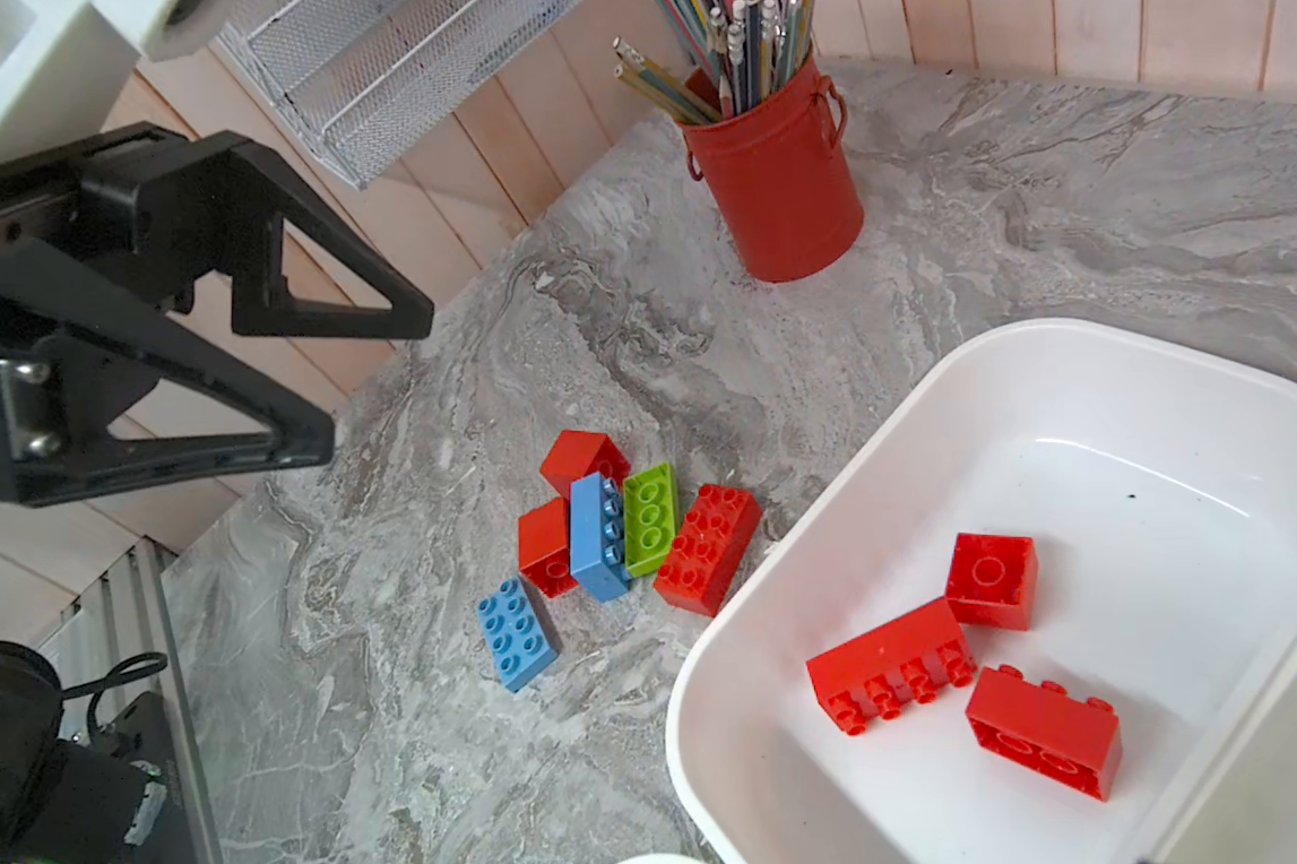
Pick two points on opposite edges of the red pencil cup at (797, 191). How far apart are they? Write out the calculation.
Actual size ≈ 11.0 cm
Edges: (752, 109), (835, 259)
Apparent size = sqrt((835 - 752)^2 + (259 - 109)^2) = 171 px
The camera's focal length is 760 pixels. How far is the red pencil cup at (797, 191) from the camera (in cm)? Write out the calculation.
Distance = focal length * actual size / apparent size = 760 * 11.0 / 171 = 48.9 cm
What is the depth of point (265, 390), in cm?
20.6
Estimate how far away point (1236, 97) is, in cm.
49.2
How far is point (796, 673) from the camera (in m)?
0.34
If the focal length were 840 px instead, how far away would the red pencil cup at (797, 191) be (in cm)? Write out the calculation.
Distance = focal length * actual size / apparent size = 840 * 11.0 / 171 = 54.0 cm
